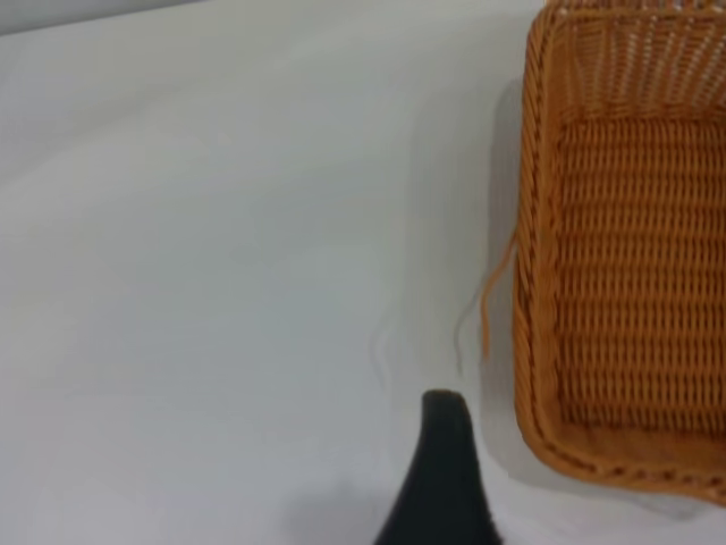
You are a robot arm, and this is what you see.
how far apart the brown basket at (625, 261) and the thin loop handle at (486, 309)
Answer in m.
About 0.102 m

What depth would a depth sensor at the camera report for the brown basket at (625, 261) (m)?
About 0.487 m

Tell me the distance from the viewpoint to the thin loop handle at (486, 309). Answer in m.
About 0.494 m

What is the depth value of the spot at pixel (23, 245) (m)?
About 0.537 m

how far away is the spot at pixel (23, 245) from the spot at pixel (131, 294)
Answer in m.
About 0.098 m

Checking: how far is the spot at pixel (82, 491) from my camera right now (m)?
About 0.472 m

